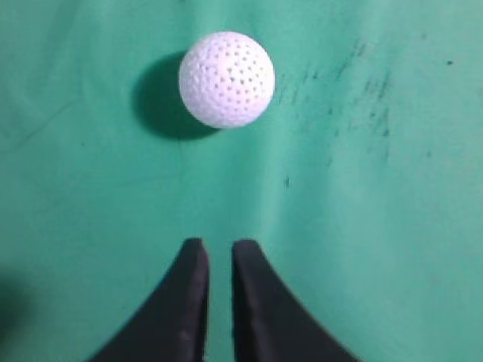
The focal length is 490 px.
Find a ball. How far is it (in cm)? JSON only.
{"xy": [227, 79], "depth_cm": 19.2}
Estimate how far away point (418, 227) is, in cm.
23.1
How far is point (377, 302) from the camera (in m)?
0.23
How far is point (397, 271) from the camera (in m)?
0.23
